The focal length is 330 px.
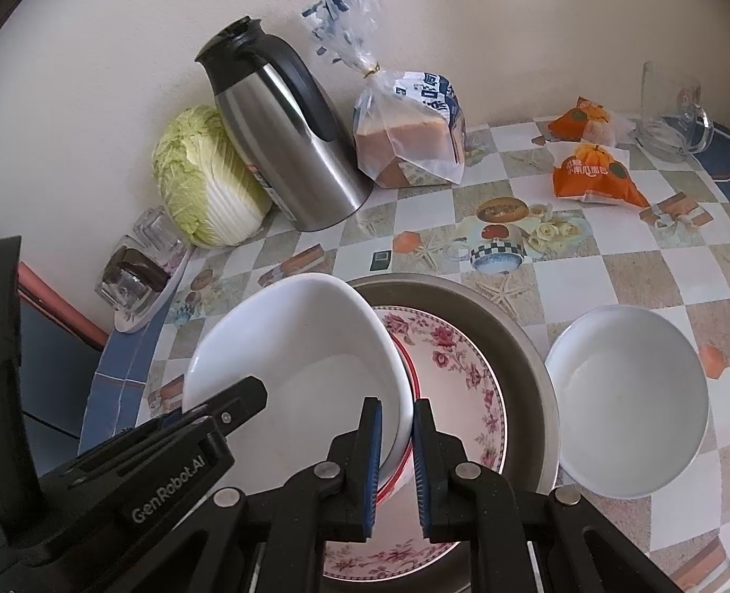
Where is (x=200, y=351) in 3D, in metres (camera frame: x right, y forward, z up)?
(-0.086, 0.152, -0.027)

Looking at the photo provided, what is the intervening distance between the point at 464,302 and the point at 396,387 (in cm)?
10.9

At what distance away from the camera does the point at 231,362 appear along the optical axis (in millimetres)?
163

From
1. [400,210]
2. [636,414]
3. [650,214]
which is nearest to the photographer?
[636,414]

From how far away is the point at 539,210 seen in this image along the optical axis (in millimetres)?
287

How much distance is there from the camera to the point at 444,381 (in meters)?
0.20

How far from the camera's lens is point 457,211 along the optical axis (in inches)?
12.97

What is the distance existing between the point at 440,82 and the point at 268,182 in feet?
0.77

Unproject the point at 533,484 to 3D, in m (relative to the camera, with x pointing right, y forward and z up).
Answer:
(0.081, 0.123, -0.091)

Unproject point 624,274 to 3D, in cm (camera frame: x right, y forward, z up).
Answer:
(22.0, 21.4, 2.4)

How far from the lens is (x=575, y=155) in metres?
0.26

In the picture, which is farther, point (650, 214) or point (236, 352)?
point (650, 214)

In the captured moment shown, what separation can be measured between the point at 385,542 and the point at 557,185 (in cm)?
32.7

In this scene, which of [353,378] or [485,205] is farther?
[485,205]

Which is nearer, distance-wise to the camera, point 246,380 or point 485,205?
point 246,380

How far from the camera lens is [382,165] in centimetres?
35.1

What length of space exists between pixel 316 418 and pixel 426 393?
75 millimetres

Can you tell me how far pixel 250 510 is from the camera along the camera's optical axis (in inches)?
2.48

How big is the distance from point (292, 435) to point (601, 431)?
195mm

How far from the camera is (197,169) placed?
344mm

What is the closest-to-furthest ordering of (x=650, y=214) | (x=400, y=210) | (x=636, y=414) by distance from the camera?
(x=636, y=414)
(x=650, y=214)
(x=400, y=210)

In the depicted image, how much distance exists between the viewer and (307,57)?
0.34m

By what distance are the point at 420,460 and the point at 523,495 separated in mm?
31
